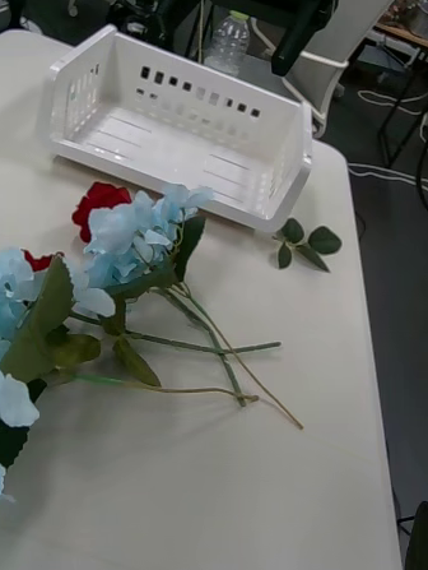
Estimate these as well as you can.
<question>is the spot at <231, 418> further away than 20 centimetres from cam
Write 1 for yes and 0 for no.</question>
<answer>1</answer>
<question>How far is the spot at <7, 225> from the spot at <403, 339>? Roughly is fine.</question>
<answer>169 centimetres</answer>
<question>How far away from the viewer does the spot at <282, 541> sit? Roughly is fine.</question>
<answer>42 centimetres</answer>
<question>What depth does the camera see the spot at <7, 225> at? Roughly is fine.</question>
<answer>57 centimetres</answer>
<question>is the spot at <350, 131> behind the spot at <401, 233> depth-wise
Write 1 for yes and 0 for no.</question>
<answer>1</answer>
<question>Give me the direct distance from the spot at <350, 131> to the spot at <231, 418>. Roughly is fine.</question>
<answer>307 centimetres</answer>
